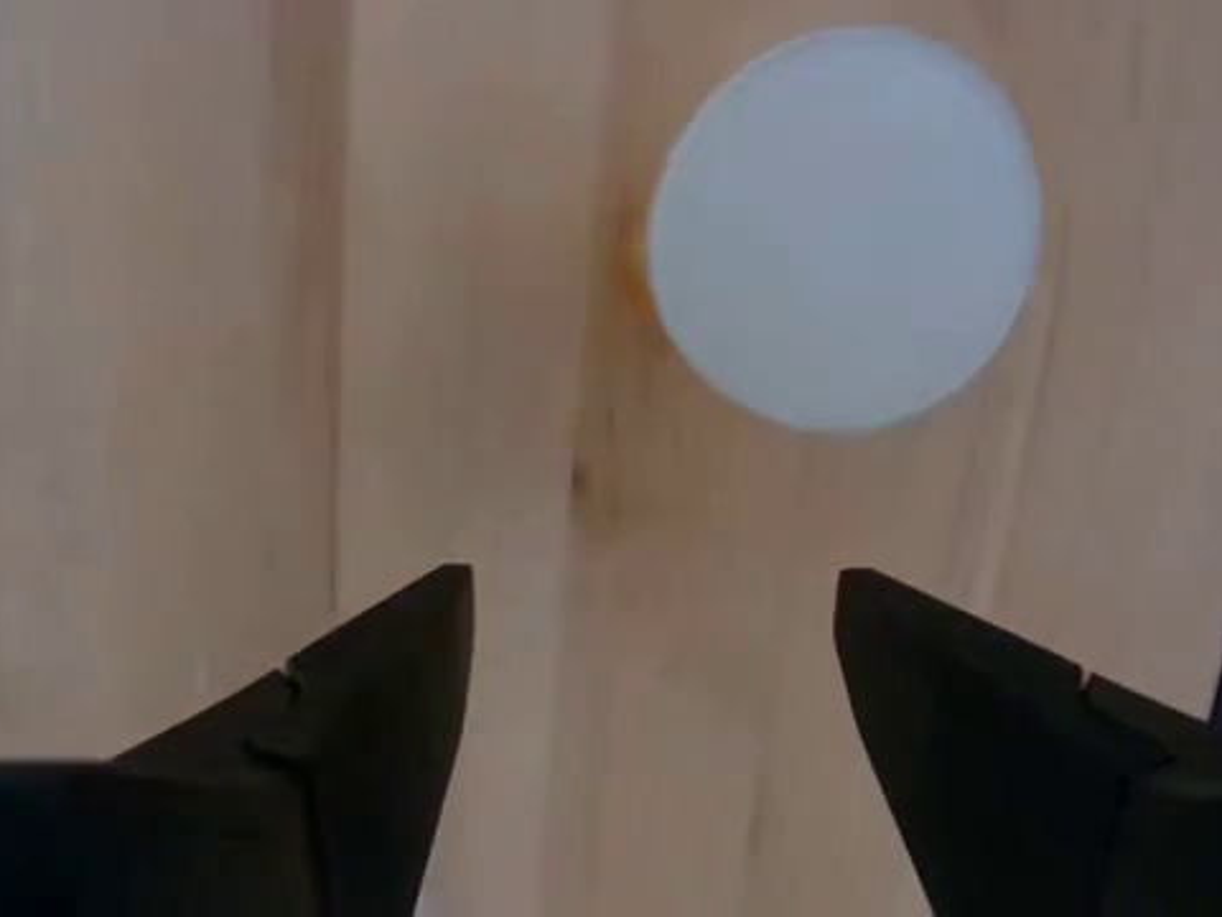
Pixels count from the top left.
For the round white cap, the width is 0.047 m.
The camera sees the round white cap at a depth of 0.096 m.
